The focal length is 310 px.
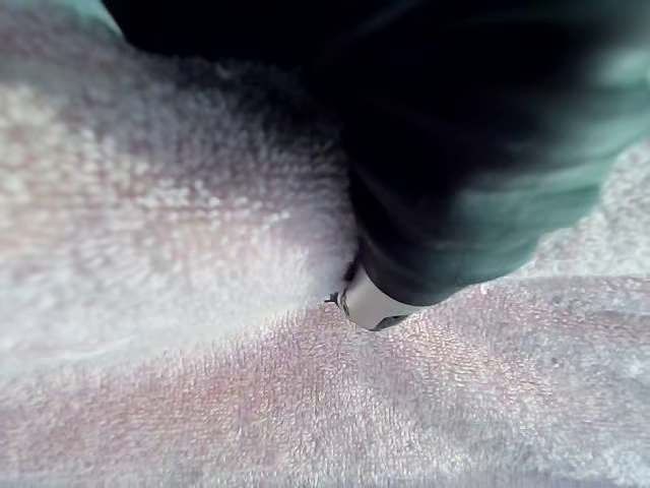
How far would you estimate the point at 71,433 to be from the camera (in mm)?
128

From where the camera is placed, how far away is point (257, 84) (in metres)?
0.072

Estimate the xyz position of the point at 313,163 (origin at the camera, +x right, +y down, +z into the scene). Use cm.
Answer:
(-0.5, -2.4, 8.2)

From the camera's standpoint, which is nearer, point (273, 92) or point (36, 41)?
point (36, 41)

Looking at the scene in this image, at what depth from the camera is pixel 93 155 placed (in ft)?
0.206

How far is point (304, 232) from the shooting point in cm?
8.9

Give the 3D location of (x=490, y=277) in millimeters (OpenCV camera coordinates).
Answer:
(42, 6, 81)

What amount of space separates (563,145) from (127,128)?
0.083 meters

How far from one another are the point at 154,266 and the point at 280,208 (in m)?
0.034

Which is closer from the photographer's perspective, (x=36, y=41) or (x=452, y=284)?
(x=36, y=41)

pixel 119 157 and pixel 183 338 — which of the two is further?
pixel 183 338

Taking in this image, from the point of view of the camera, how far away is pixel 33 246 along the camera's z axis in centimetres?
6.2

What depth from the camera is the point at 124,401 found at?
135 mm

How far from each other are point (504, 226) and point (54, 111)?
9.3cm

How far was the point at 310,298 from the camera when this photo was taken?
99 millimetres

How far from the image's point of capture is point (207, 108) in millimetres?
69

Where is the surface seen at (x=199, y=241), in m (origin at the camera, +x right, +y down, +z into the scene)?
(-0.033, -0.003, 0.078)

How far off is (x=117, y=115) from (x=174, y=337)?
0.189 feet

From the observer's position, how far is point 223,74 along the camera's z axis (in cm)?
6.9

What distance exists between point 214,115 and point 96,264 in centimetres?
4.3
